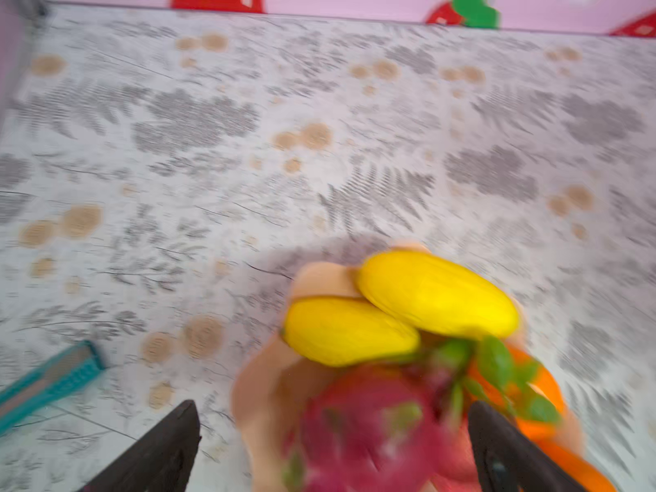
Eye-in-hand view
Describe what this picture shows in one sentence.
A gripper reaches toward a container of colourful fruit, including yellow, magenta and orange pieces, on a pale surface printed with grey leaves and tan dots, with a teal object off to the left.

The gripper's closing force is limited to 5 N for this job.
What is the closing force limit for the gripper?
The closing force limit is 5 N.

In this picture, how far from the camera is the flat teal strip at (25, 396) (cm)? A rough figure will do. Reply in plain English.
The depth is 22 centimeters.

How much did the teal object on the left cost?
Can't tell from the photo.

